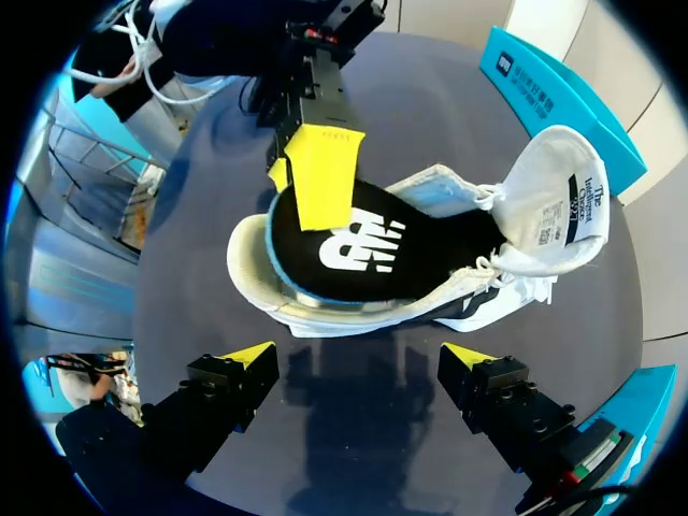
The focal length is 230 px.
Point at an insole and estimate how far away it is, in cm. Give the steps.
Position in the image: (395, 253)
Edges: (385, 190), (385, 300)
Span in pixels = 300 − 190 = 110 px
True span ≈ 5.5 cm
Distance from the camera = focal length × true span ÷ span in pixels = 230 × 5.5 ÷ 110 = 11.5 cm
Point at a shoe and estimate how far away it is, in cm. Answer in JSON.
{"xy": [349, 280], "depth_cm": 10.1}
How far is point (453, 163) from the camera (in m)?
0.245
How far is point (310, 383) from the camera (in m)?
0.184
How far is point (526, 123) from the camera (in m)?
0.266
